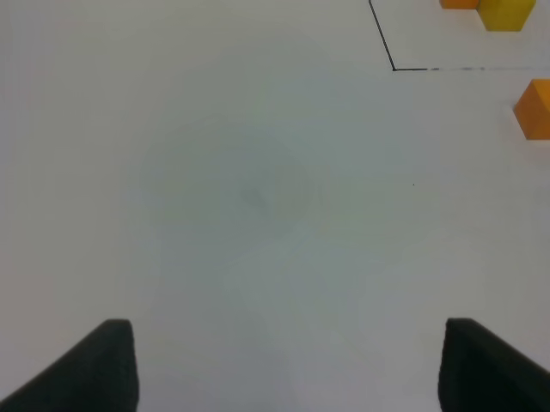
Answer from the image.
closest to lens, the surface at (525, 70) or the surface at (21, 218): The surface at (21, 218).
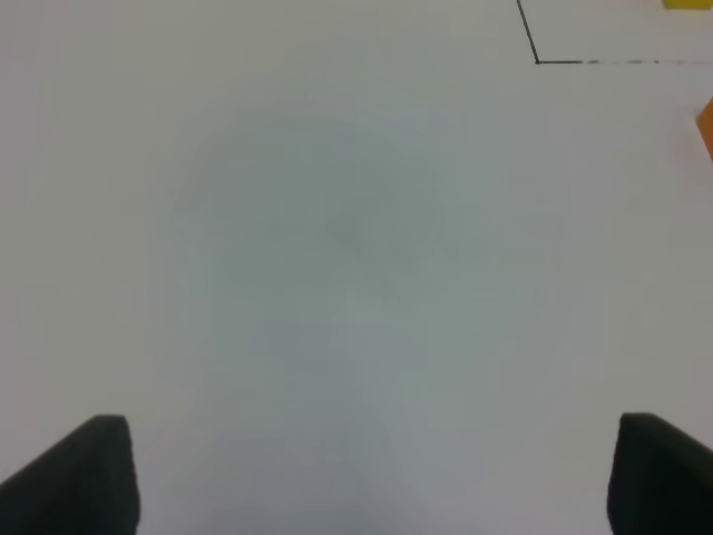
closest to lens, the surface at (166, 505) or the surface at (562, 302): The surface at (166, 505).
